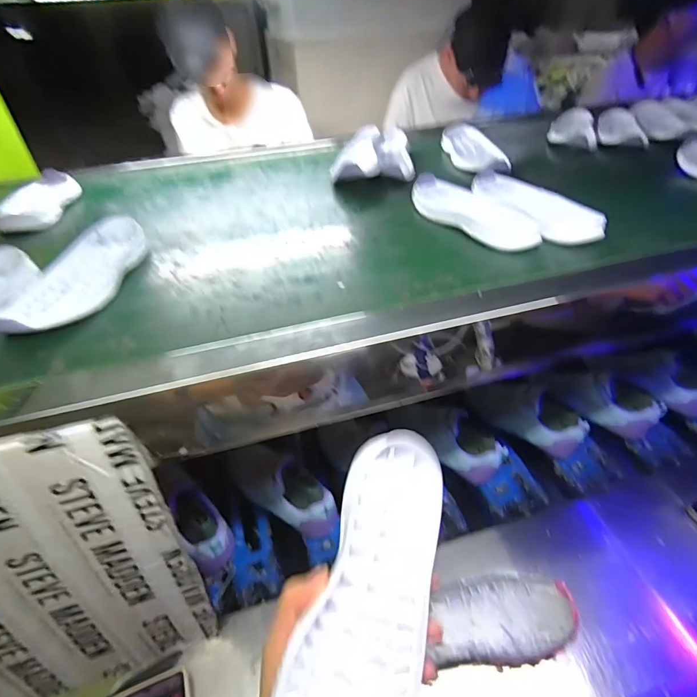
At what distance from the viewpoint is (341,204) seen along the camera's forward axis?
24.57 inches

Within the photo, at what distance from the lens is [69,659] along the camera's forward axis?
42.4 cm

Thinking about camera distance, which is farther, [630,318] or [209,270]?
[630,318]

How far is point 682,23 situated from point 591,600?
1892 mm

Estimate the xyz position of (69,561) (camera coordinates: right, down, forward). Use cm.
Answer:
(-24.8, 18.9, 36.4)

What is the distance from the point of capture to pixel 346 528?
0.938 feet

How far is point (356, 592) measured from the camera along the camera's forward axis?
0.897 feet

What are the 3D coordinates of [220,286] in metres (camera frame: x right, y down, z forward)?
(-0.140, -0.068, 0.444)

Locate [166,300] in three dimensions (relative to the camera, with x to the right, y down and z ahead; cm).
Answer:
(-19.2, -5.1, 42.8)

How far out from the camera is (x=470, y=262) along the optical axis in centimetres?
46.4

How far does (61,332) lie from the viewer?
1.300ft

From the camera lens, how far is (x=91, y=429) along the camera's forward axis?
1.017 feet

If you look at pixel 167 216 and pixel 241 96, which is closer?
pixel 167 216

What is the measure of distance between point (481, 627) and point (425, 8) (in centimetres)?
173.9

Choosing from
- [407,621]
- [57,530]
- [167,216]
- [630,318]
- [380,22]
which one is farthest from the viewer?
[380,22]

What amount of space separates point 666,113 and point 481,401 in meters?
0.74

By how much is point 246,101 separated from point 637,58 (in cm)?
150.9

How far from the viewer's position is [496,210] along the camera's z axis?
520 mm

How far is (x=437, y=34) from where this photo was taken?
1.42 m

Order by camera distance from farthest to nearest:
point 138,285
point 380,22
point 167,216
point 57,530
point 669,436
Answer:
point 380,22 → point 669,436 → point 167,216 → point 138,285 → point 57,530

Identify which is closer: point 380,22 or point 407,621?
point 407,621

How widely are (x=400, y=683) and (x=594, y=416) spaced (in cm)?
61.7

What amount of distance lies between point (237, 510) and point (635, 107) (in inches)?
45.37
